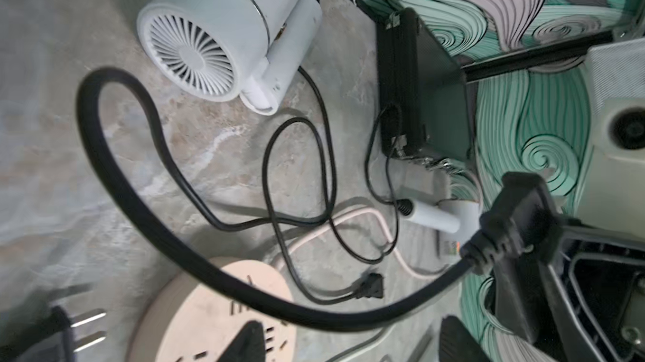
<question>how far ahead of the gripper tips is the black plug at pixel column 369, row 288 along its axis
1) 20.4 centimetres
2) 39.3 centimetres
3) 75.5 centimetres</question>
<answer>1) 20.4 centimetres</answer>
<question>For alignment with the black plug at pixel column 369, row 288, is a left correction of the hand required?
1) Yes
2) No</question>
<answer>2) No</answer>
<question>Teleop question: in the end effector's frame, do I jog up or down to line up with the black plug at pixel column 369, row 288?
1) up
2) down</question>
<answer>2) down</answer>
